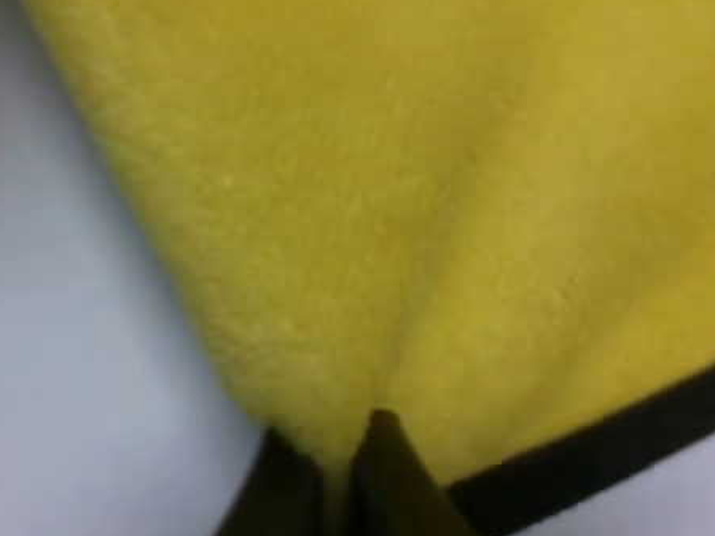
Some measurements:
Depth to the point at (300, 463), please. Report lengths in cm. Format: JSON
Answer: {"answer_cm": 10.2}
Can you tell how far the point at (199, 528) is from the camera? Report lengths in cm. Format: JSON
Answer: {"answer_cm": 19.1}
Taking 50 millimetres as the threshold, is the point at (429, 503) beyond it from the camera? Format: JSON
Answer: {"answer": true}
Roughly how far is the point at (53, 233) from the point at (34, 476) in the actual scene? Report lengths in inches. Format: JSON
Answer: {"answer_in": 1.9}
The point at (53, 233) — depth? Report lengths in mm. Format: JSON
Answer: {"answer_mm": 170}
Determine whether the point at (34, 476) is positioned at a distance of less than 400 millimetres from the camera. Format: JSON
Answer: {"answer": true}
